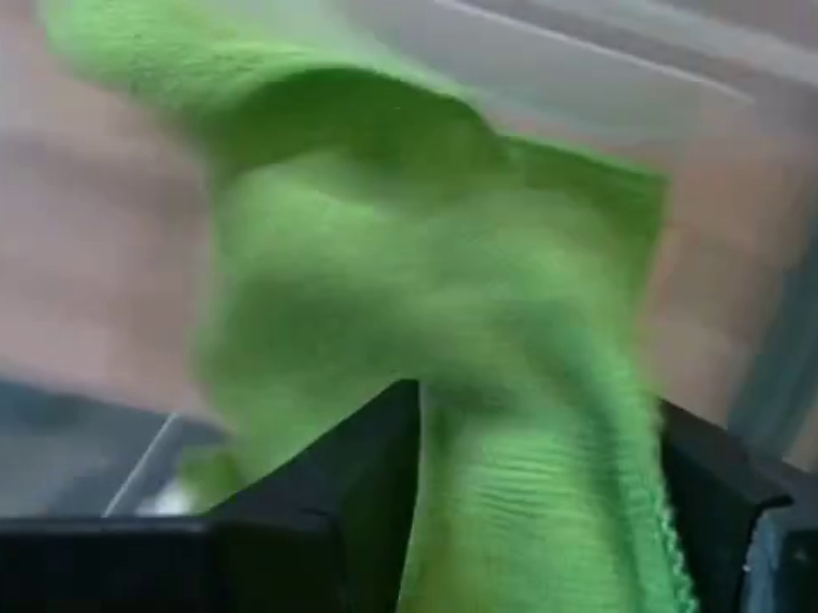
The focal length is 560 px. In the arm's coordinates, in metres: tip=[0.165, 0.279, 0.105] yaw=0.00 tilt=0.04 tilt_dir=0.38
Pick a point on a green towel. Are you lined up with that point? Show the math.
Green towel: pixel (420, 292)
Where the gripper would land: (519, 401)
Offset right in the image ≈ -0.020 m
Offset up in the image ≈ 0.019 m
Image right, in the arm's axes = (cos(yaw), sin(yaw)) = (cos(0.00), sin(0.00)) = (1.000, 0.000)
Image up, in the arm's axes = (-sin(yaw), cos(yaw)) = (0.000, 1.000)
Move = offset right × image right + offset up × image up = -0.020 × (1.000, 0.000) + 0.019 × (0.000, 1.000) = (-0.020, 0.019) m
Target = tip + move = (0.165, 0.279) + (-0.020, 0.019) = (0.145, 0.298) m
Distance to move = √((-0.020)² + 0.019²) = 0.028 m
Lined up (within 0.02 m)? 0.028 ≥ 0.02, so no
